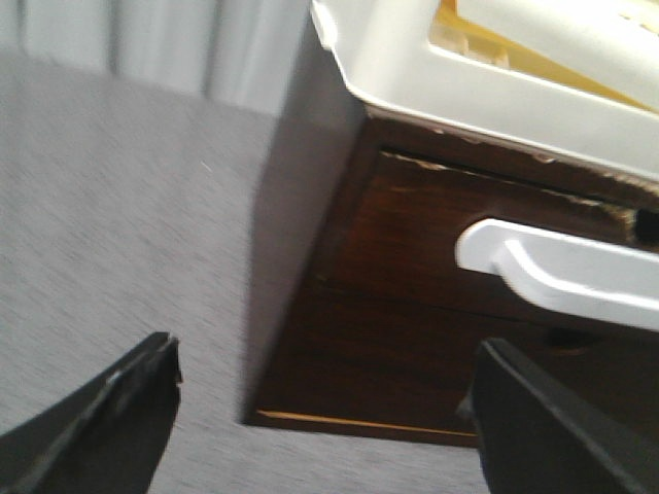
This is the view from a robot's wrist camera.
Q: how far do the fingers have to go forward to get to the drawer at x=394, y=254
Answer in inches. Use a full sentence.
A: Along the gripper's pointing direction, the drawer at x=394, y=254 lies ahead of the fingertips by 4.9 in.
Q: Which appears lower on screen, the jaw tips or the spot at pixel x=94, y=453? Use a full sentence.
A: The spot at pixel x=94, y=453 is lower in the camera image.
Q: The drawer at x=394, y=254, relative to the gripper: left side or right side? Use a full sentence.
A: The side of the gripper that the drawer at x=394, y=254 is on is the right.
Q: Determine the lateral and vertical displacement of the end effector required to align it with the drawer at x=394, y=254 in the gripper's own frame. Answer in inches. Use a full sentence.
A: Aligning the claw with the drawer at x=394, y=254 in the end effector's frame takes 1.3 in to the right and 1.0 in down.
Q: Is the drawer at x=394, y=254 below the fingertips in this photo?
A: No.
